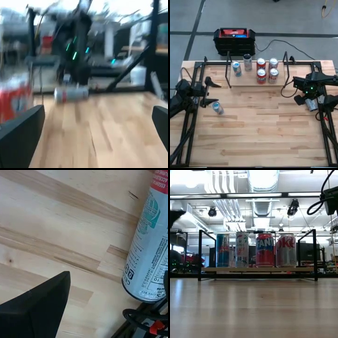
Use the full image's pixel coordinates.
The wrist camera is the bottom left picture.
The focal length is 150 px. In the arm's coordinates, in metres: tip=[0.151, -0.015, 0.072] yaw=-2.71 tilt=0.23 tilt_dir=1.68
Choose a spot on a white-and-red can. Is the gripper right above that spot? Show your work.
White-and-red can: at (167, 230)
Spot straight below the gripper: (121, 229)
Offset right in the image: about 0.035 m
Offset up in the image: about 0.024 m
Image right, in the arm's axes = (cos(yaw), sin(yaw)) = (cos(-2.71), sin(-2.71)) = (-0.908, -0.418)
Image up, in the arm's axes = (-sin(yaw), cos(yaw)) = (0.418, -0.908)
Move = offset right * image right + offset up * image up = 0.035 * (-0.908, -0.418) + 0.024 * (0.418, -0.908) = (-0.022, -0.036) m
New position = tip + move = (0.151, -0.015) + (-0.022, -0.036) = (0.129, -0.051) m
Length of the move = sqrt((-0.022)^2 + (-0.036)^2) = 0.042 m
Lined up (within 0.02 m)? 0.042 >= 0.02, so no
